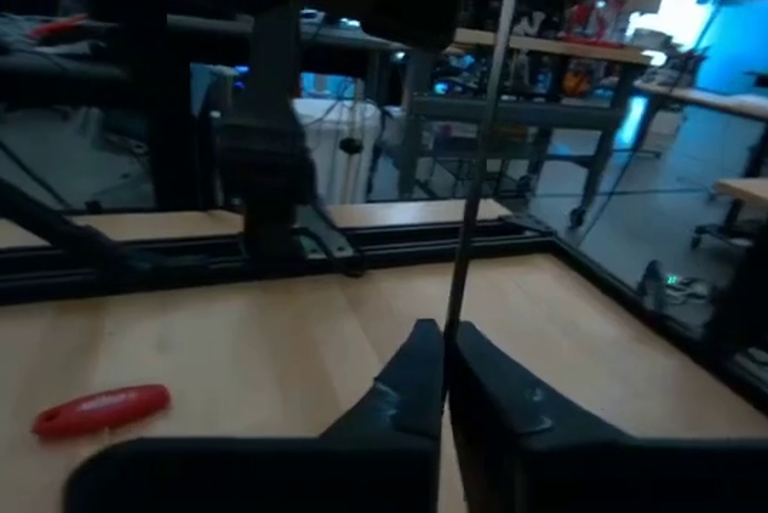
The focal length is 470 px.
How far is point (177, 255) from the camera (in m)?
0.485
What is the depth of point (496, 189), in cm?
293.1
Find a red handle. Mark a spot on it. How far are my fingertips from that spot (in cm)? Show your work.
Where the fingertips would meet: pixel (444, 337), depth ≈ 10.9 cm
Red handle: pixel (99, 412), depth ≈ 30.5 cm
Forward = object depth − fingertip depth = 30.5 − 10.9 = 19.6 cm
Right of the fingertips ≈ -21.0 cm
Down from the fingertips ≈ 8.4 cm
Straight-line distance = √(forward² + right² + down²) = √(19.6² + (-21.0)² + 8.4²) = 29.9 cm
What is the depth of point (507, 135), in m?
2.496
